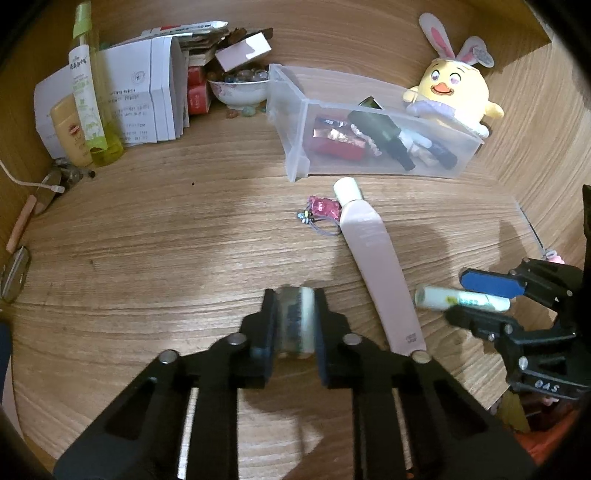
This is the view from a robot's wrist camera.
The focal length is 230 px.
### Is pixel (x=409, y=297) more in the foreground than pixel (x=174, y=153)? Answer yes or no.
yes

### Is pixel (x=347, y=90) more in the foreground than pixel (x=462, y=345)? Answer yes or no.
no

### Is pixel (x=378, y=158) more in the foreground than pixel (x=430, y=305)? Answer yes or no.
no

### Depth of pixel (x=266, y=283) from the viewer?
14.0 cm

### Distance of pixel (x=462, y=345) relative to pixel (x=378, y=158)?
18.6 cm

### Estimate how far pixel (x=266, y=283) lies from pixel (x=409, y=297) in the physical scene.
9.3 cm

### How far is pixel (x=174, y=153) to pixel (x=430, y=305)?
27.9 cm

